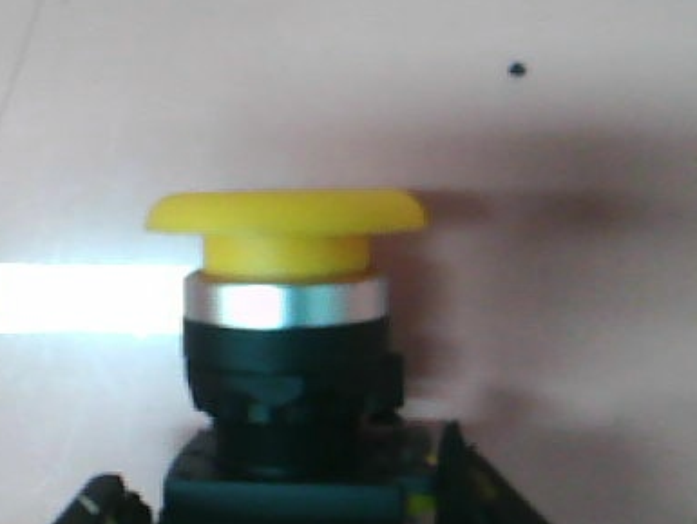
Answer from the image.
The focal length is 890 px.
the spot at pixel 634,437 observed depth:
5.8 in.
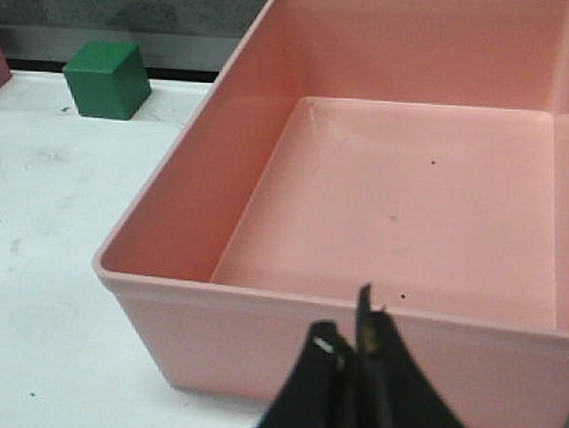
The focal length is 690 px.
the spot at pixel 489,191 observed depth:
19.4 in.
